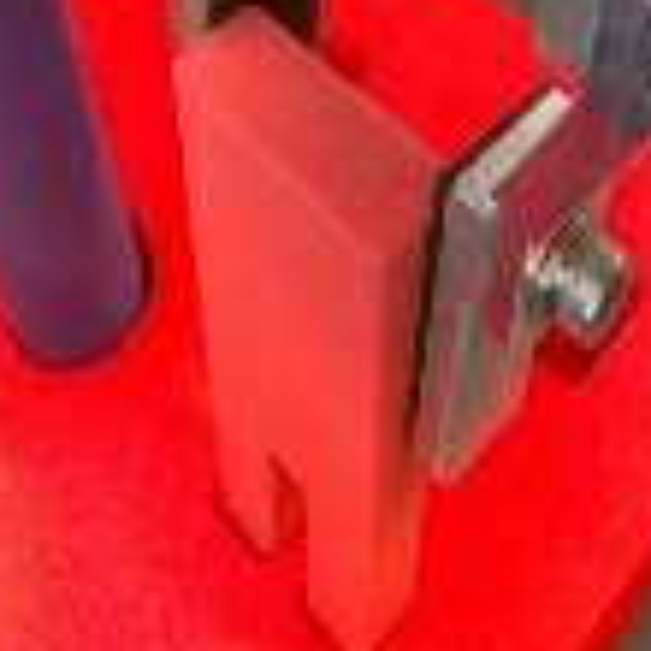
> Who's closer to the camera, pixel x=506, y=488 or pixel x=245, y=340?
pixel x=245, y=340
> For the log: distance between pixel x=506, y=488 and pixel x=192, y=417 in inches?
2.6
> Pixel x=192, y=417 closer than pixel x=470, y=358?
no
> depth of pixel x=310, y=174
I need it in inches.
4.9
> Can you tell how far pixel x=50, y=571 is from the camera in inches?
7.3
